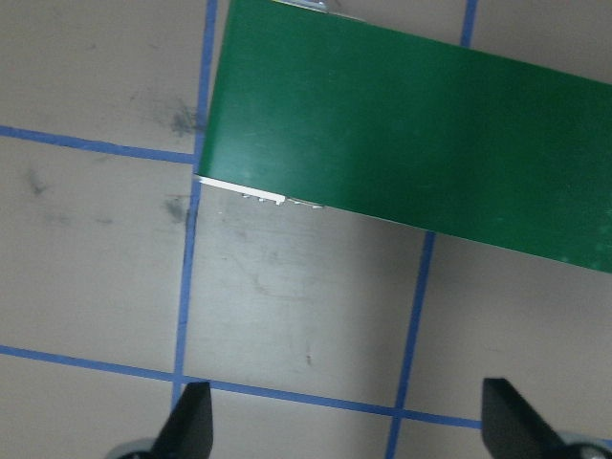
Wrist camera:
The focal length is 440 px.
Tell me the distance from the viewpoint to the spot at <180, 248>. roughly 0.457 meters
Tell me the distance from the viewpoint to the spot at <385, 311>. roughly 0.459 meters
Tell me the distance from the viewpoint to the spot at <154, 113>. roughly 0.437 meters
